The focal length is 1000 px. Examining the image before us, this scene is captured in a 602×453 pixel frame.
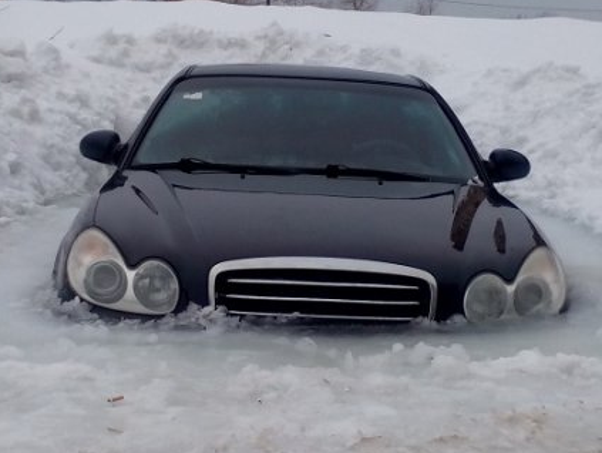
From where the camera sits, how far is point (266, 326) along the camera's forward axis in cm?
404

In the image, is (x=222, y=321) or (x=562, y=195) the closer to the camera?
(x=222, y=321)

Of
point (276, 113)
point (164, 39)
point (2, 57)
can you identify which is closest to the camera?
point (276, 113)

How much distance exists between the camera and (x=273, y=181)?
15.4 ft

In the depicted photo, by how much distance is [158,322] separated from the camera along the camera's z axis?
13.1 ft

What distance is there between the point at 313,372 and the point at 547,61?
9440 millimetres

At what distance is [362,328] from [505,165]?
5.57 feet

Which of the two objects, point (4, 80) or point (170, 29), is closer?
point (4, 80)

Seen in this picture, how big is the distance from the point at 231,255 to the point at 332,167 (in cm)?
112

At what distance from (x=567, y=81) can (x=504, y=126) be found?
1.20m

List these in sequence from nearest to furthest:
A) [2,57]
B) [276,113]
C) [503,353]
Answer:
[503,353] < [276,113] < [2,57]

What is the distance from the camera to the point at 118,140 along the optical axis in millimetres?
5477

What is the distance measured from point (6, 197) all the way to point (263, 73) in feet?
8.05

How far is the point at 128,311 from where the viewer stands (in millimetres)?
4022

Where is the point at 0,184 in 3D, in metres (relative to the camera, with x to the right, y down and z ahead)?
(-2.21, -0.31, 7.38)

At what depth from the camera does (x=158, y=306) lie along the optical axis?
13.1ft

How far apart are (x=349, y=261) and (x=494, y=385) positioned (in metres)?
0.76

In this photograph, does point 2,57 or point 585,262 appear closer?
point 585,262

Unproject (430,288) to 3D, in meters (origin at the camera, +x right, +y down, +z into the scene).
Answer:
(0.52, 0.25, 4.02)

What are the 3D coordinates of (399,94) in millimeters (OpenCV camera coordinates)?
(555, -745, 5633)

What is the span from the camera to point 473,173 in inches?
203

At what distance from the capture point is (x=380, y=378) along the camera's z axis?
3.54 metres

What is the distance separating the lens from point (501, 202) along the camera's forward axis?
491 cm
